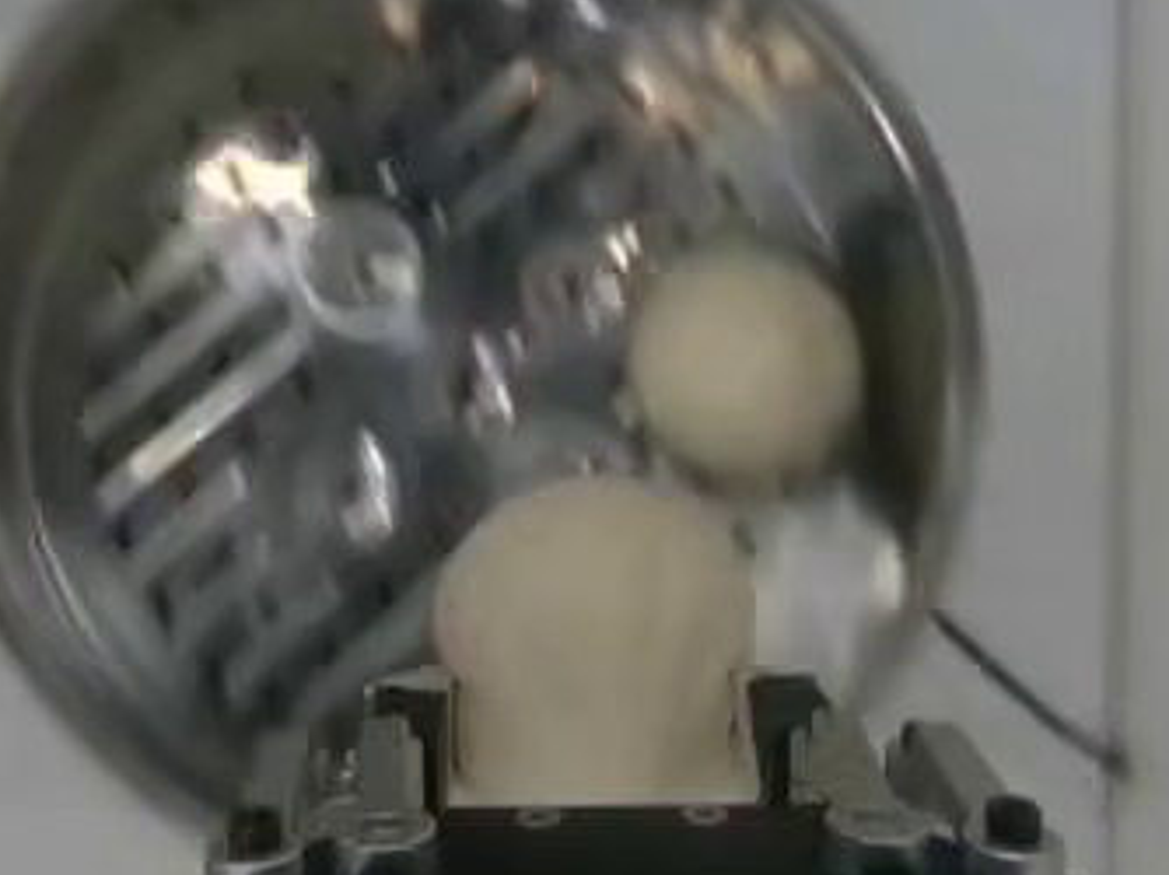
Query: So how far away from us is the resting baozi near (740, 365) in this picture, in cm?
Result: 35.0
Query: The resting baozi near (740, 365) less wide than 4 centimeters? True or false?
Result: false
